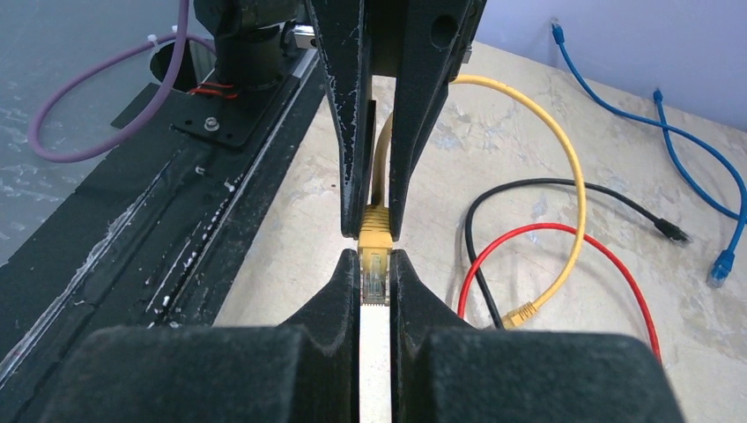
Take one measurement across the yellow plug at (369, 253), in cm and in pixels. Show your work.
Physical size ≈ 1.1 cm
Opposite edges: (358, 253), (388, 255)
Apparent size = √((388 - 358)² + (255 - 253)²) = 30 px
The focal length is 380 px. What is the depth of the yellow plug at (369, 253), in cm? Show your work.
Distance from the camera = focal length × physical size / apparent size = 380 × 1.1 / 30 = 13.9 cm
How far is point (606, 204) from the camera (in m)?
0.431
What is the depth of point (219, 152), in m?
0.356
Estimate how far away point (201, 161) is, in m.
0.346
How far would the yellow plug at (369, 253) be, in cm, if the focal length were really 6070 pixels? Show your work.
Distance from the camera = focal length × physical size / apparent size = 6070 × 1.1 / 30 = 222.6 cm
